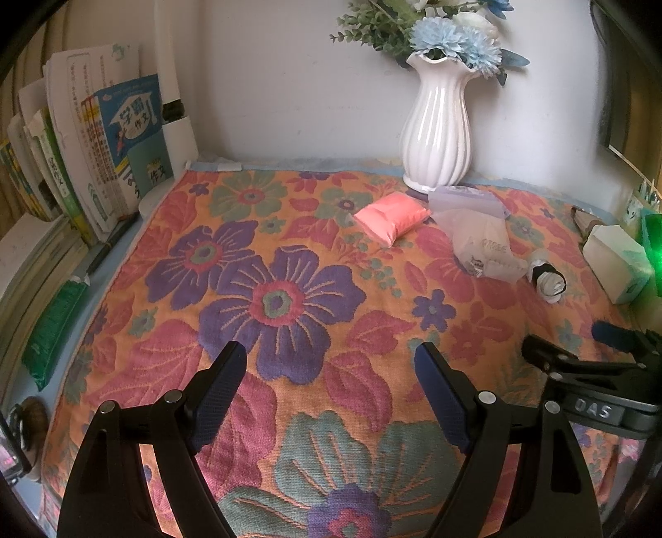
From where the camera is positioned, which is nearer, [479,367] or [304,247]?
[479,367]

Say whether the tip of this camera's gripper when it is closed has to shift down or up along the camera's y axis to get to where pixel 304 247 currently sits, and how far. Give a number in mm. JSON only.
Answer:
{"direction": "up", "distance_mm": 61}

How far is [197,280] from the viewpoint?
0.193 meters

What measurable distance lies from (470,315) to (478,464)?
0.462 ft

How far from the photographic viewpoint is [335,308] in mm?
171

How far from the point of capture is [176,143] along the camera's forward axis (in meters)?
0.296

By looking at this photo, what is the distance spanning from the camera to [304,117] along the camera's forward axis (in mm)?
340

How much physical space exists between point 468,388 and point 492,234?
0.146 m

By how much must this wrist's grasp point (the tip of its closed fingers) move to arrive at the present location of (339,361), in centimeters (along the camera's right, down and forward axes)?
(0.7, 1.4, 1.3)

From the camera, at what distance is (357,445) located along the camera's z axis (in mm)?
108

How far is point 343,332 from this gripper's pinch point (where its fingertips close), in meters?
0.030

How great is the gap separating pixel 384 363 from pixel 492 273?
110 millimetres

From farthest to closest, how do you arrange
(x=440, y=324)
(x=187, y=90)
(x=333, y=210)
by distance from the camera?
(x=187, y=90) > (x=333, y=210) > (x=440, y=324)

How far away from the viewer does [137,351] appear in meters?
0.143

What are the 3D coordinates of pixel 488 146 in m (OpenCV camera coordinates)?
(0.283, -0.232, 0.341)

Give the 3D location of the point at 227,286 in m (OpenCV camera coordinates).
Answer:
(-0.077, 0.007, 0.187)

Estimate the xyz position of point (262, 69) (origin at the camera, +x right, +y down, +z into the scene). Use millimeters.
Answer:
(-98, -316, 282)

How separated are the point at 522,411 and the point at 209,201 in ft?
1.085

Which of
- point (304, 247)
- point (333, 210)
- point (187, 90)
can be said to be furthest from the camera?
point (187, 90)

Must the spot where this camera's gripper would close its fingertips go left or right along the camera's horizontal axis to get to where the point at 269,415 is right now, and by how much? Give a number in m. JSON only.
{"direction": "left", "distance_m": 0.031}

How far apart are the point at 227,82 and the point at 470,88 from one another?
38.8 cm

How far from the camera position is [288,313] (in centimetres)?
17.0

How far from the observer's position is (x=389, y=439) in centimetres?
11.0

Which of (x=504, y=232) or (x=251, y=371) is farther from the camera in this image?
(x=504, y=232)

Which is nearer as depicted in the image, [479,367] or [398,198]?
[479,367]

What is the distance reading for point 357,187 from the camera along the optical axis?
29.4 centimetres

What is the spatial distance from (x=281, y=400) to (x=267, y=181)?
26.7cm
